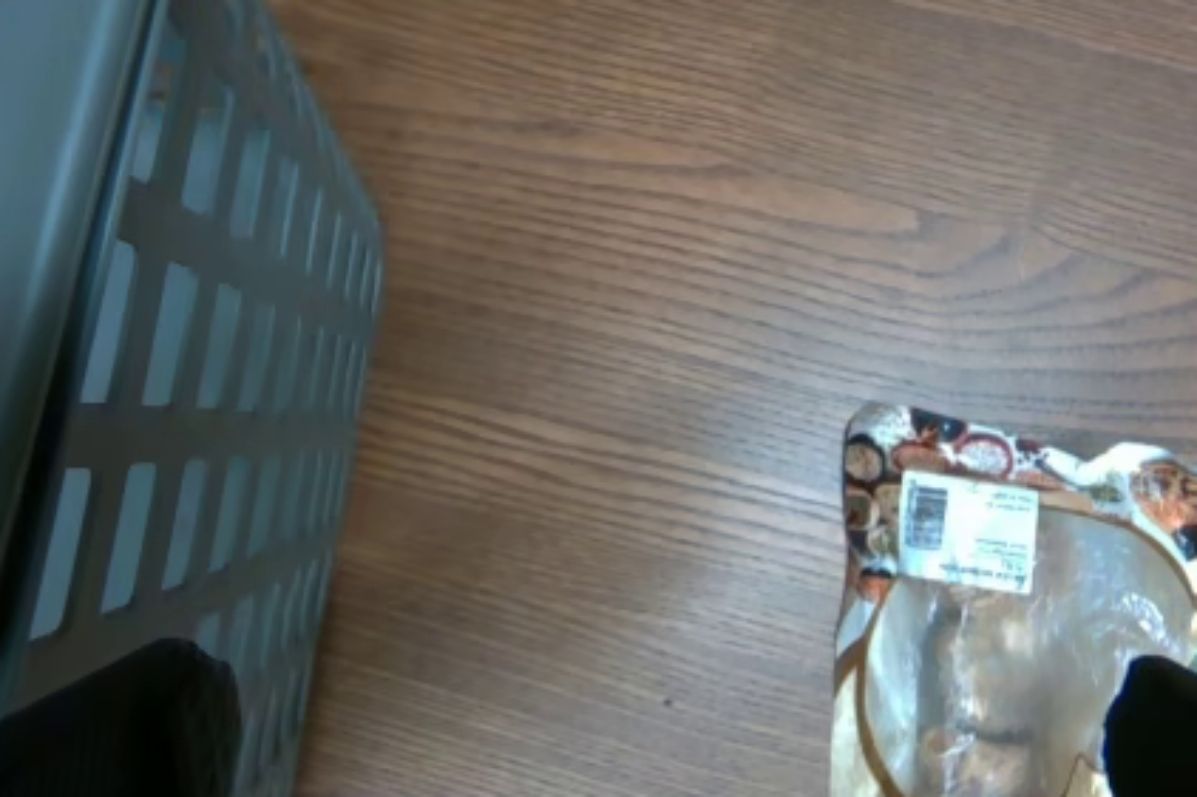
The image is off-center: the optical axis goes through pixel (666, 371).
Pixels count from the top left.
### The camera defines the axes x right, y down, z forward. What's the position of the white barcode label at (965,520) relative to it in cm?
11.1, 5.5, 34.0

